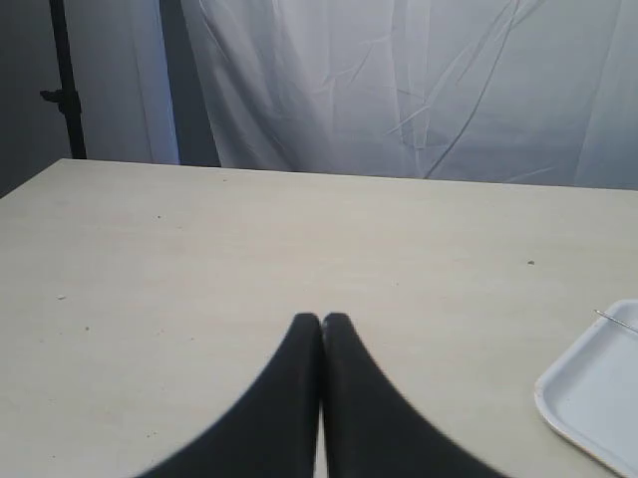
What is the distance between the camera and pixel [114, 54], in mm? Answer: I'd estimate 954 millimetres.
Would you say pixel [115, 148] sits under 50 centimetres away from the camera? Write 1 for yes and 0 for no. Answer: 0
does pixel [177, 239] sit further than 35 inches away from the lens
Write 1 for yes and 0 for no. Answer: 0
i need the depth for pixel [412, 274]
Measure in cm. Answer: Pixel [412, 274] sits about 48.9 centimetres away.
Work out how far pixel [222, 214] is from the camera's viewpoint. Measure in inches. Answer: 23.3 inches from the camera.
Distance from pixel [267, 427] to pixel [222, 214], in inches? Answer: About 21.0 inches.
